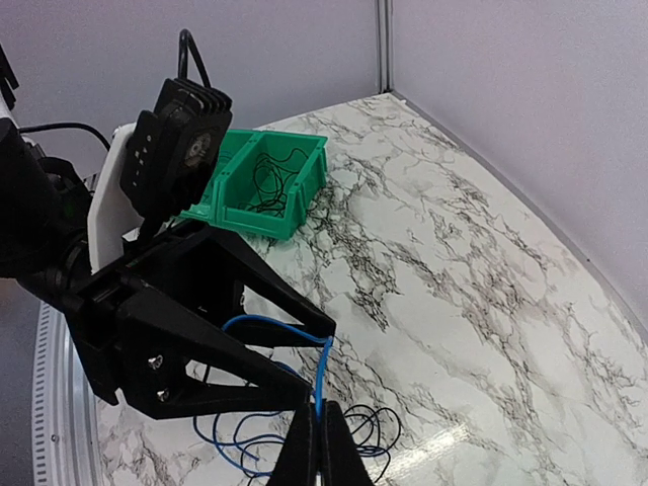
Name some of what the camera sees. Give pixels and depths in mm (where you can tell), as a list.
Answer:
- blue cable (320, 376)
- green bin (258, 218): 484 mm

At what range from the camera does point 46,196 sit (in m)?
0.146

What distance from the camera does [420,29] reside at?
631 mm

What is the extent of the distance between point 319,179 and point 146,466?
47.8 cm

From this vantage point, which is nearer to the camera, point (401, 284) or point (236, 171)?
point (401, 284)

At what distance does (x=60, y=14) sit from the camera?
462 millimetres

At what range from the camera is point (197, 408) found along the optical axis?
0.138 m

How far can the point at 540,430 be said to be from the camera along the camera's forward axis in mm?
285

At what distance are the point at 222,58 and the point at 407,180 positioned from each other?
0.480m

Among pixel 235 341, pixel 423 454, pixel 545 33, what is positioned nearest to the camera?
pixel 235 341

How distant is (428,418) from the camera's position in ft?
1.052

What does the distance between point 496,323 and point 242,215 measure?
372mm

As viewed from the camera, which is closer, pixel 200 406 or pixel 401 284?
pixel 200 406

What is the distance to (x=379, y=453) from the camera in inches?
11.95

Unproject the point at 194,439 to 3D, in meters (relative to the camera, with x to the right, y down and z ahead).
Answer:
(-0.133, 0.220, 0.327)

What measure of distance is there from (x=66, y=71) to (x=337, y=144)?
605mm

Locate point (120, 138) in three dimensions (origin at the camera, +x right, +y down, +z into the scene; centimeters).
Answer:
(-7.4, -3.9, 11.5)

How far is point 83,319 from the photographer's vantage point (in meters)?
0.117
